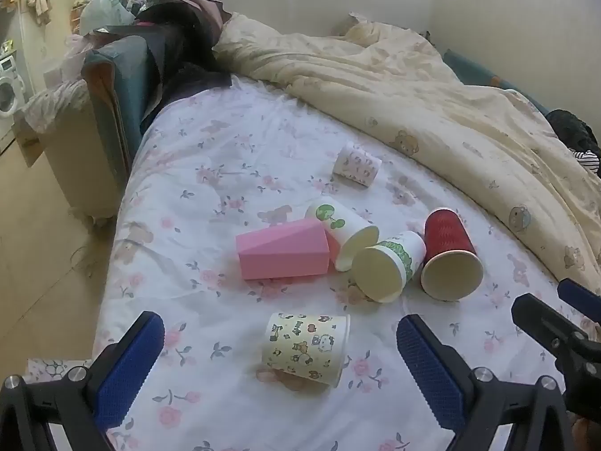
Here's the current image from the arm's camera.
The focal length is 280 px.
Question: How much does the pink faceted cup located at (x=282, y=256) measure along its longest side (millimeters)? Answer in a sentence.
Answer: Measured end to end, the pink faceted cup located at (x=282, y=256) is approximately 97 mm.

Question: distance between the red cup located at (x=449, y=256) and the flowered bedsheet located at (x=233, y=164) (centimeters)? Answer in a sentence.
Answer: The vector from the red cup located at (x=449, y=256) to the flowered bedsheet located at (x=233, y=164) has a length of 36.4 cm.

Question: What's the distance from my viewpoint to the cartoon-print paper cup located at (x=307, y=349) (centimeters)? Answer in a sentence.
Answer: The cartoon-print paper cup located at (x=307, y=349) is at a depth of 21.4 cm.

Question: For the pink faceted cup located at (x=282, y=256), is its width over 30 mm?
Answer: Yes

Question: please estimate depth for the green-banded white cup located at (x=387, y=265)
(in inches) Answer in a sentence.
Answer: The camera is separated from the green-banded white cup located at (x=387, y=265) by 11.0 in.

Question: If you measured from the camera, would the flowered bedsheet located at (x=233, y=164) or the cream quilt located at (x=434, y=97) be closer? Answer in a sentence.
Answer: Comparing the flowered bedsheet located at (x=233, y=164) and the cream quilt located at (x=434, y=97), the smaller distance from the camera belongs to the flowered bedsheet.

